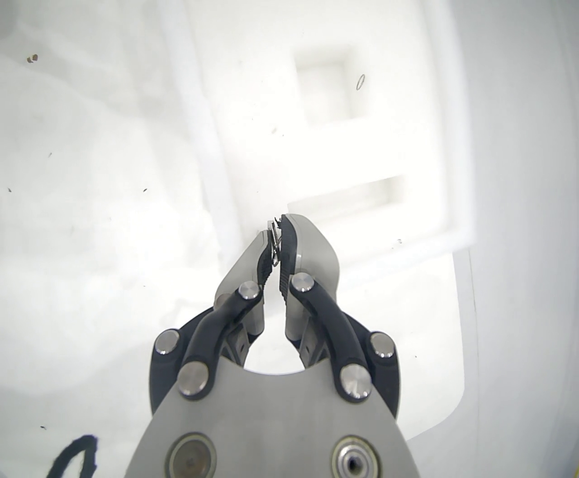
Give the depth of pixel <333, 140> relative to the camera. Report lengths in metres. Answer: Around 0.183 m
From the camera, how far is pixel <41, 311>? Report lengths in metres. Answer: Around 0.177 m
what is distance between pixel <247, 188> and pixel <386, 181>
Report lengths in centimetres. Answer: Around 13.2 cm
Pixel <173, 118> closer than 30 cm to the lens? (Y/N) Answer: Y
